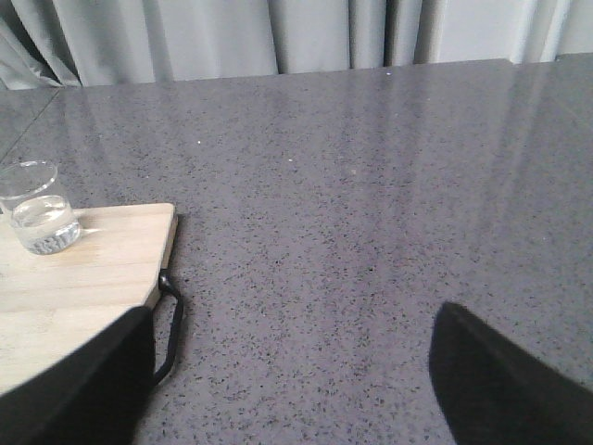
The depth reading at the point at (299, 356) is 0.302 metres.
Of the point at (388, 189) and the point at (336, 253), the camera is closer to the point at (336, 253).
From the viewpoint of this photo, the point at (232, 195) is 0.449 metres away.
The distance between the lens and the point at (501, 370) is 0.082 metres.
